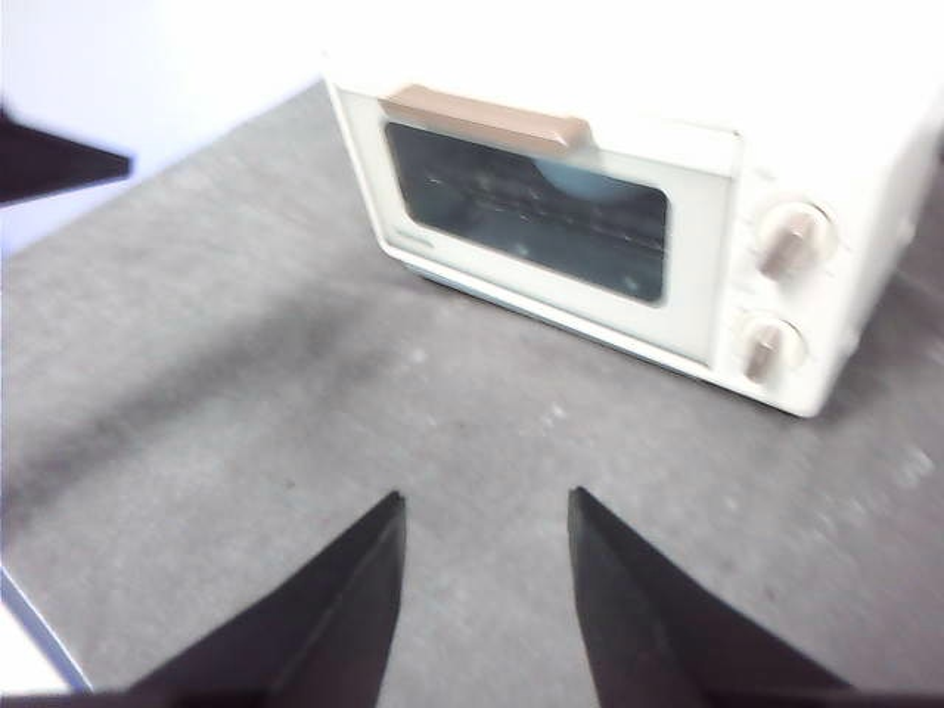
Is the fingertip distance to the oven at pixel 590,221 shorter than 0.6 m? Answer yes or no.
Yes.
